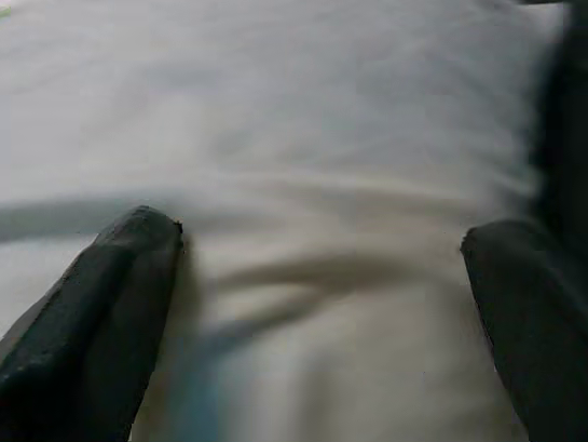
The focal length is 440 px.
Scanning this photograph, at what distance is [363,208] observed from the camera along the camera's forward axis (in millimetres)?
114

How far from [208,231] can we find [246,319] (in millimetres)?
23

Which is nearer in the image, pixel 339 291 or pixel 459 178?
pixel 339 291

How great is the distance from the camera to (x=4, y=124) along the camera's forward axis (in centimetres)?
12.6

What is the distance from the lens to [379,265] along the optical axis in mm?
103

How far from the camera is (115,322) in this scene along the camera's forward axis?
0.067 m

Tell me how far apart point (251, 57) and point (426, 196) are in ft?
0.267

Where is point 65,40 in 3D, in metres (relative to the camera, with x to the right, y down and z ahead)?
(-0.084, -0.067, 0.162)

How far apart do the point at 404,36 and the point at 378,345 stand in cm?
14.7

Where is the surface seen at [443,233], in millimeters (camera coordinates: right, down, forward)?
(38, 3, 113)

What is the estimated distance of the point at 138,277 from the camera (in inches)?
2.98

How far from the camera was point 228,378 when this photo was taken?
8.6 centimetres

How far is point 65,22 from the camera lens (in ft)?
0.566

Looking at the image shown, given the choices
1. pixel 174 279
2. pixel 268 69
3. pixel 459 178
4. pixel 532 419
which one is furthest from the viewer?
pixel 268 69

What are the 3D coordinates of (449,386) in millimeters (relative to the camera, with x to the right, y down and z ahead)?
(31, 33, 89)

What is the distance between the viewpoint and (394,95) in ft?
0.510

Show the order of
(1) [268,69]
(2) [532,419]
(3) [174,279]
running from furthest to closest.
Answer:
1. (1) [268,69]
2. (3) [174,279]
3. (2) [532,419]

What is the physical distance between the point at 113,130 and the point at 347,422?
96 millimetres

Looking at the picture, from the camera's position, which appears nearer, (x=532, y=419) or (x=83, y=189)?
(x=532, y=419)

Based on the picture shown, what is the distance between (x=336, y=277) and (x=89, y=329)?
0.055 meters

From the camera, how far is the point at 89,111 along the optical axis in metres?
0.130

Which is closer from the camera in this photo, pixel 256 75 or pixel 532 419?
pixel 532 419

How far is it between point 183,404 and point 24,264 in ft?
0.158
